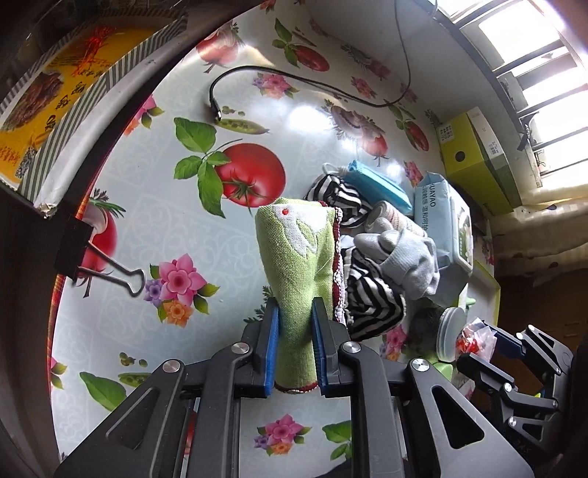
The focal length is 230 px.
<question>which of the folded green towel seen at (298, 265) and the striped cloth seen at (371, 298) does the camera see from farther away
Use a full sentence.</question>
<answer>Between the folded green towel seen at (298, 265) and the striped cloth seen at (371, 298), the greater distance from the camera belongs to the striped cloth.</answer>
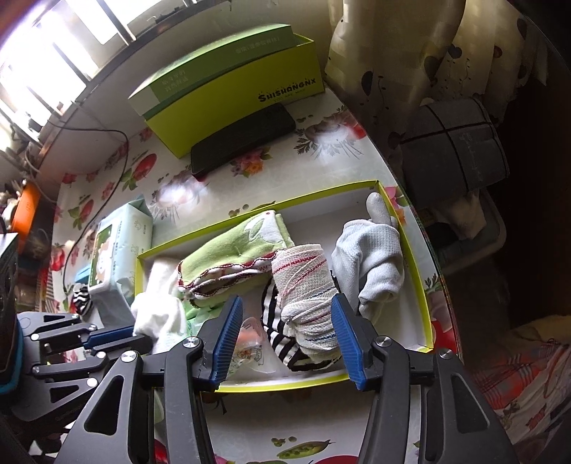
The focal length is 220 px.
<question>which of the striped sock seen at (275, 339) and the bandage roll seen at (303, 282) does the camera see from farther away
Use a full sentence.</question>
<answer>Between the striped sock seen at (275, 339) and the bandage roll seen at (303, 282), the greater distance from the camera belongs to the striped sock.</answer>
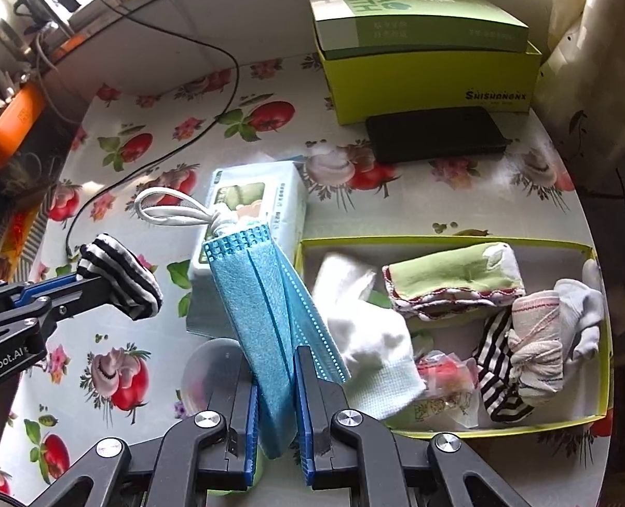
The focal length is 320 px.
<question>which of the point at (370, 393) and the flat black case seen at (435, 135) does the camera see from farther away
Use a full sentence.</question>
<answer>Between the point at (370, 393) and the flat black case seen at (435, 135), the greater distance from the camera belongs to the flat black case seen at (435, 135).</answer>
